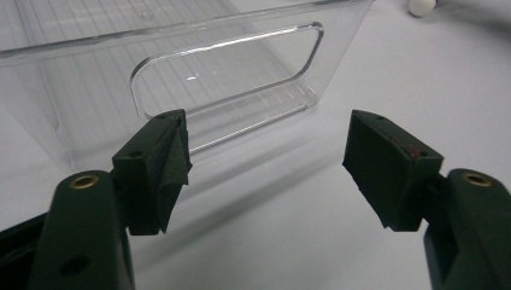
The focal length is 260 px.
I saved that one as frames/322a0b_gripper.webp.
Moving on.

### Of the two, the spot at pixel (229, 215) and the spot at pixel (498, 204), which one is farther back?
Depth comparison of the spot at pixel (229, 215) and the spot at pixel (498, 204): the farther is the spot at pixel (229, 215).

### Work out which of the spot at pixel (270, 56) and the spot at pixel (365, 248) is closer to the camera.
Out of the spot at pixel (270, 56) and the spot at pixel (365, 248), closest to the camera is the spot at pixel (365, 248).

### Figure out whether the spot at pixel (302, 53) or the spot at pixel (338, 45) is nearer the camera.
Of the two, the spot at pixel (338, 45) and the spot at pixel (302, 53), the one nearest the camera is the spot at pixel (338, 45).

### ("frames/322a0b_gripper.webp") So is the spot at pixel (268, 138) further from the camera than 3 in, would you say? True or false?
true

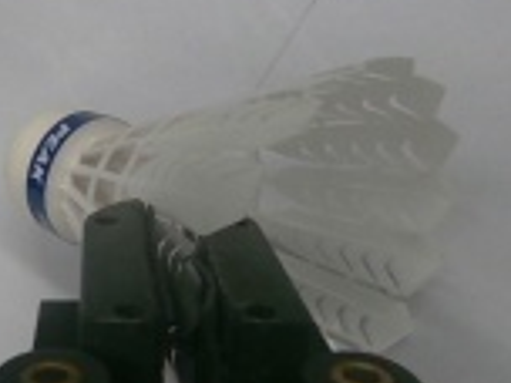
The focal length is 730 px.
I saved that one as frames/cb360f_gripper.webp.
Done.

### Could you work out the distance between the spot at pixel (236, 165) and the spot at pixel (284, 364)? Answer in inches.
The straight-line distance between the spot at pixel (236, 165) and the spot at pixel (284, 364) is 2.0 in.

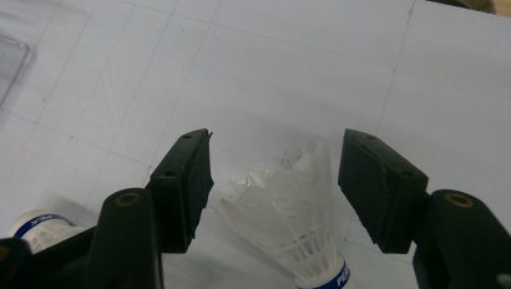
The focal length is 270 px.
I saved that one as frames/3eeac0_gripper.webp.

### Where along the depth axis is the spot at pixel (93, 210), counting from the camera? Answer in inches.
Looking through the camera, the spot at pixel (93, 210) is about 6.5 in away.

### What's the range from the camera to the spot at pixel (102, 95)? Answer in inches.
The spot at pixel (102, 95) appears at a camera distance of 7.0 in.

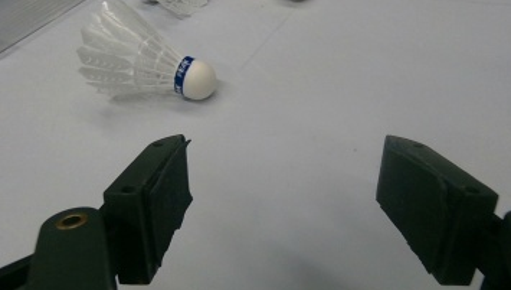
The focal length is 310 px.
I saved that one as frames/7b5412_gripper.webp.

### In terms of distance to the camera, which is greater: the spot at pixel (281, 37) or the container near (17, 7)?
Ranking the spot at pixel (281, 37) and the container near (17, 7) by depth, the farther comes out as the container near (17, 7).

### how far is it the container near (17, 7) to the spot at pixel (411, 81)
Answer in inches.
The real-world distance between the container near (17, 7) and the spot at pixel (411, 81) is approximately 17.3 in.

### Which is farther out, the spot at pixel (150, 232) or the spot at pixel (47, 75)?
When the spot at pixel (150, 232) and the spot at pixel (47, 75) are compared by camera distance, the farther is the spot at pixel (47, 75).

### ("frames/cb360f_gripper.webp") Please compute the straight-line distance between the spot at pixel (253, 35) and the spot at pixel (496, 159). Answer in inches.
A string stretched from the spot at pixel (253, 35) to the spot at pixel (496, 159) would measure 2.3 in.

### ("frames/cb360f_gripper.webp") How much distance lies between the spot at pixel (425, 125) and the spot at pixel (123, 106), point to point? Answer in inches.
The segment joining the spot at pixel (425, 125) and the spot at pixel (123, 106) has a length of 2.6 in.

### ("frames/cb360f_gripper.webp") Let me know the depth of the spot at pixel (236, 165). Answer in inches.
In camera coordinates, the spot at pixel (236, 165) has a depth of 4.8 in.

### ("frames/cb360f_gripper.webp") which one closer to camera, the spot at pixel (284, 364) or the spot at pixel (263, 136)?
Between the spot at pixel (284, 364) and the spot at pixel (263, 136), the one more in the foreground is the spot at pixel (284, 364).

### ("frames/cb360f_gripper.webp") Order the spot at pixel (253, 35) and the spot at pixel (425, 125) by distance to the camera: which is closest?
Of the spot at pixel (253, 35) and the spot at pixel (425, 125), the one in front from the camera's view is the spot at pixel (425, 125).

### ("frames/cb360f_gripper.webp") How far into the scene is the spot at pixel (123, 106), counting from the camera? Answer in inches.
In camera coordinates, the spot at pixel (123, 106) has a depth of 6.6 in.

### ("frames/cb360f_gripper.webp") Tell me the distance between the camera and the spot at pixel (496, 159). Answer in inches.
Along the camera's viewing axis, the spot at pixel (496, 159) is 6.1 in out.

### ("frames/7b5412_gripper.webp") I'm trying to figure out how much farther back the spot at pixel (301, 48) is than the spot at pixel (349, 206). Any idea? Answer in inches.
The spot at pixel (301, 48) is farther from the camera than the spot at pixel (349, 206) by 3.5 in.

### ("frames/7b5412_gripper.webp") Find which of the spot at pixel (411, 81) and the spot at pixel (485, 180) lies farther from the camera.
Of the two, the spot at pixel (411, 81) and the spot at pixel (485, 180), the farther is the spot at pixel (411, 81).

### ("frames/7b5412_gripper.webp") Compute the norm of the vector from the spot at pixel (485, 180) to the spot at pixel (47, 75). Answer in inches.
The spot at pixel (47, 75) lies at a distance from the spot at pixel (485, 180) of about 12.5 in.

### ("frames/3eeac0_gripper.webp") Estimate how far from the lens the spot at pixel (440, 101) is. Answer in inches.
The spot at pixel (440, 101) appears at a camera distance of 6.0 in.

